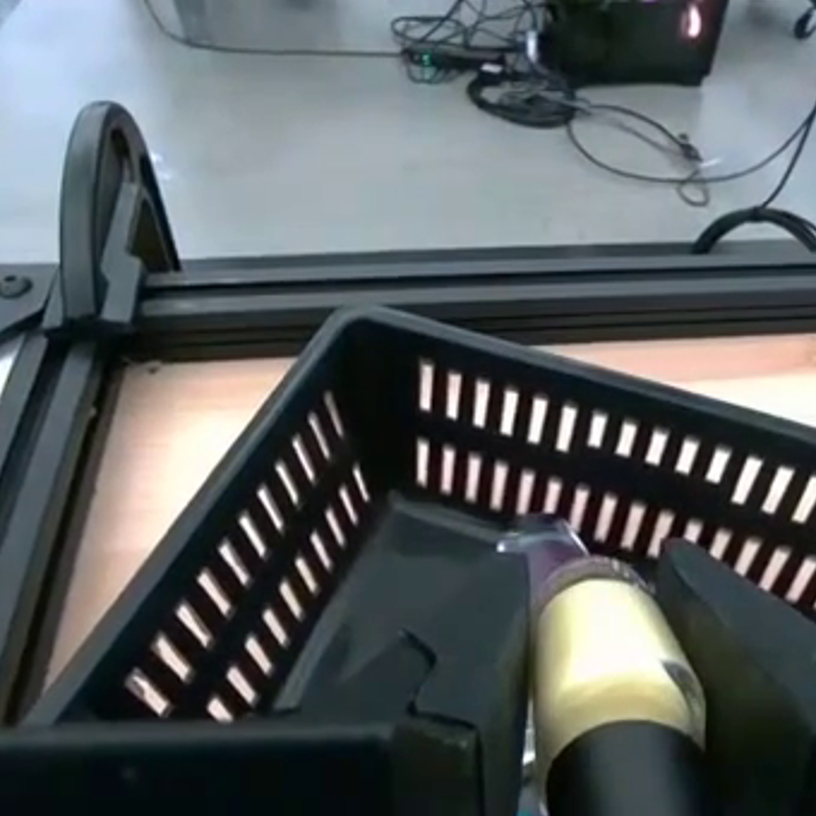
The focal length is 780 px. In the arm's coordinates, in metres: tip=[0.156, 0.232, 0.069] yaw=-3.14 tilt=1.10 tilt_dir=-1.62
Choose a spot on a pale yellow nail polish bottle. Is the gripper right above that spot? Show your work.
Pale yellow nail polish bottle: pixel (603, 663)
Where the gripper would land: (534, 748)
Error right in the image ≈ -0.004 m
Error up in the image ≈ -0.026 m, ignoring height (the point only appears above the landing spot because of the viewpoint)
Image right, in the arm's axes = (cos(yaw), sin(yaw)) = (cos(-3.14), sin(-3.14)) = (-1.000, -0.002)
Image up, in the arm's axes = (-sin(yaw), cos(yaw)) = (0.002, -1.000)
Move = error right × image right + error up × image up = -0.004 × (-1.000, -0.002) + (-0.026) × (0.002, -1.000) = (0.004, 0.026) m
New position = tip + move = (0.156, 0.232) + (0.004, 0.026) = (0.160, 0.258) m
Length of the move = √(0.004² + 0.026²) = 0.026 m
Lined up (within 0.02 m)? 0.026 ≥ 0.02, so no
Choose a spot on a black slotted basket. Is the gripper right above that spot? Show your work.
Black slotted basket: pixel (754, 505)
Where the gripper would land: (534, 748)
Error right in the image ≈ 0.047 m
Error up in the image ≈ 0.046 m
Image right, in the arm's axes = (cos(yaw), sin(yaw)) = (cos(-3.14), sin(-3.14)) = (-1.000, -0.002)
Image up, in the arm's axes = (-sin(yaw), cos(yaw)) = (0.002, -1.000)
Move = error right × image right + error up × image up = 0.047 × (-1.000, -0.002) + 0.046 × (0.002, -1.000) = (-0.047, -0.046) m
New position = tip + move = (0.156, 0.232) + (-0.047, -0.046) = (0.109, 0.186) m
Length of the move = √((-0.047)² + (-0.046)²) = 0.066 m
Lined up (within 0.02 m)? 0.066 ≥ 0.02, so no
